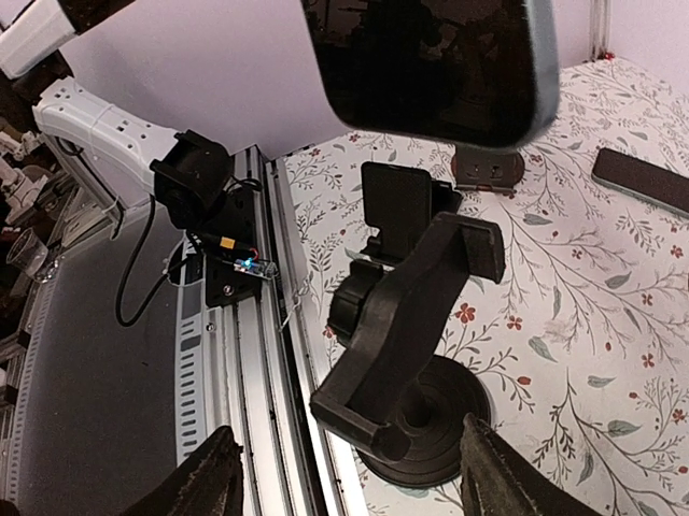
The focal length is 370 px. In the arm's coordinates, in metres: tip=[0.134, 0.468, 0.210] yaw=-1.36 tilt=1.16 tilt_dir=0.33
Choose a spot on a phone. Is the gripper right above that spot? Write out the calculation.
Phone: pixel (448, 70)
Spot straight below the gripper: (350, 442)
Gap right in the image ≈ 0.040 m
Gap up in the image ≈ 0.045 m
Image right, in the arm's axes = (cos(yaw), sin(yaw)) = (cos(-1.36), sin(-1.36)) = (0.209, -0.978)
Image up, in the arm's axes = (-sin(yaw), cos(yaw)) = (0.978, 0.209)
Move = gap right × image right + gap up × image up = 0.040 × (0.209, -0.978) + 0.045 × (0.978, 0.209) = (0.052, -0.030) m
Target = tip + move = (0.134, 0.468) + (0.052, -0.030) = (0.186, 0.438) m
Distance to move = √(0.052² + (-0.030)²) = 0.060 m
Lined up (within 0.02 m)? 0.060 ≥ 0.02, so no
